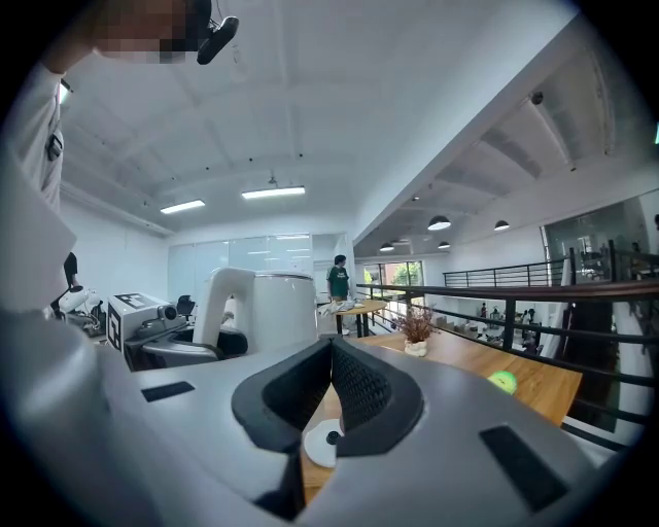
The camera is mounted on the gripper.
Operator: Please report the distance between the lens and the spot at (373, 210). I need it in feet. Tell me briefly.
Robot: The spot at (373, 210) is at a depth of 8.6 feet.
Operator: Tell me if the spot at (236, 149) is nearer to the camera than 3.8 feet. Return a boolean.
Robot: False
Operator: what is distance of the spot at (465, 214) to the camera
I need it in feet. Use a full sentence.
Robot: Measured from the camera, the spot at (465, 214) is 16.2 feet away.
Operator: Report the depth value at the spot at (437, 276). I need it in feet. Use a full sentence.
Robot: From the lens, the spot at (437, 276) is about 20.4 feet away.
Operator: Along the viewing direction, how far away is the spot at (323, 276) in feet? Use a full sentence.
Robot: From where the picture was taken, the spot at (323, 276) is about 13.6 feet away.
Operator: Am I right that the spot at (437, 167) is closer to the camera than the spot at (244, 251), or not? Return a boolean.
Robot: True
